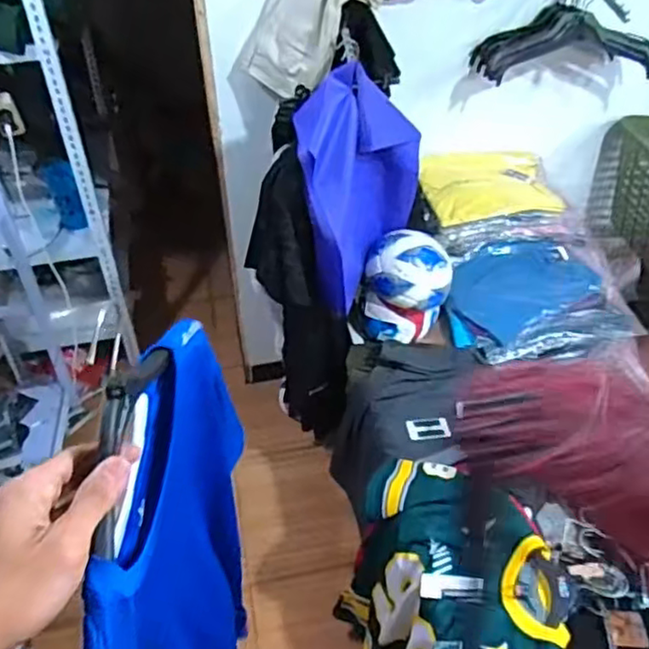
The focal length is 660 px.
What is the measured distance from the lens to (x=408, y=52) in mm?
1592

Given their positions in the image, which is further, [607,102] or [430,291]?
[607,102]

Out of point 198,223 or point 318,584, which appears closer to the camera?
point 318,584

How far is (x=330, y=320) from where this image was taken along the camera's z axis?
1.530m

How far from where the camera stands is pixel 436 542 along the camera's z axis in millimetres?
1193

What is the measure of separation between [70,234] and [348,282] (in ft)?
3.364

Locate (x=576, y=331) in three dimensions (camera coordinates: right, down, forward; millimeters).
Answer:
(591, 17, 1551)

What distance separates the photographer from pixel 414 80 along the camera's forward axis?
163.8 centimetres

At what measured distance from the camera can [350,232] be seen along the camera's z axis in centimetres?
140.5

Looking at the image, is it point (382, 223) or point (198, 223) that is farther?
point (198, 223)

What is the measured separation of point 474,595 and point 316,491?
0.836 m

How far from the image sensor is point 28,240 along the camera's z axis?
6.309ft

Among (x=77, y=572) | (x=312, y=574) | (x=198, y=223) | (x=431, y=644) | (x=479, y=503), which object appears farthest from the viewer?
(x=198, y=223)

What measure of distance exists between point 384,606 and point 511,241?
3.063ft

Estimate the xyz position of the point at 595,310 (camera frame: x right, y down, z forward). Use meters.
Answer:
(0.647, -0.034, 1.575)

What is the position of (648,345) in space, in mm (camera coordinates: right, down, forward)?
(934, 60, 1903)

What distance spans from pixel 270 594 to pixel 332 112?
1151mm

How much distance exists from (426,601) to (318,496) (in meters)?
0.764

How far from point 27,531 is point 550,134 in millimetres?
1768

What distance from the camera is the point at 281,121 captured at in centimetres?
131.9

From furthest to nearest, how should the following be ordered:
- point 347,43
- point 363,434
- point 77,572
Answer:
point 363,434, point 347,43, point 77,572

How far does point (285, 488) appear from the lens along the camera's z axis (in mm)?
1883

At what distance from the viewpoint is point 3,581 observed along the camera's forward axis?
13.58 inches
